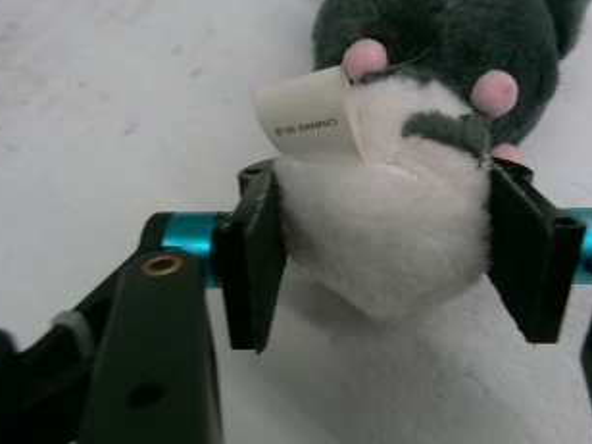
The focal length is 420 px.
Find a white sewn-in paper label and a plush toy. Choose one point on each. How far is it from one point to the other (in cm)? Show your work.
White sewn-in paper label: pixel (304, 104), depth ≈ 8.9 cm
Plush toy: pixel (448, 49), depth ≈ 10.0 cm
Offset in the image plane ≈ 3.7 cm
Depth offset = 10.0 - 8.9 = 1.1 cm
Straight-line distance = sqrt(offset in the image plane^2 + depth offset^2) = sqrt(3.7^2 + 1.1^2) = 3.9 cm
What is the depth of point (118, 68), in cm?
16.2
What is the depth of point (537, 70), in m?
0.101
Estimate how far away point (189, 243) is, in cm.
8.0
